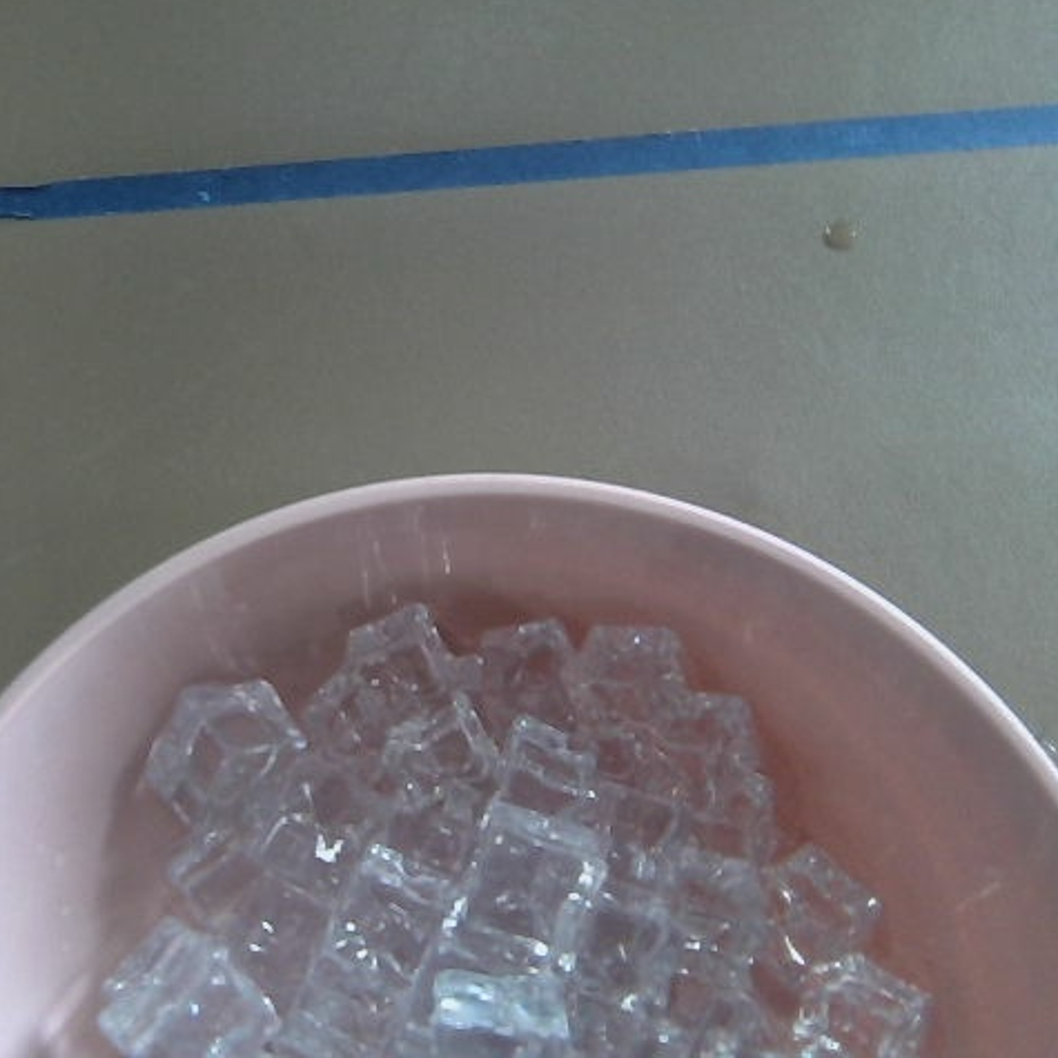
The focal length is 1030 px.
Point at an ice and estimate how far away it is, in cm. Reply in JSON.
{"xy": [230, 736], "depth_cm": 21.6}
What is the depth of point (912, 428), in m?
0.26
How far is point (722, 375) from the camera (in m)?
0.26
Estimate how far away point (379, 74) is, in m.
0.27
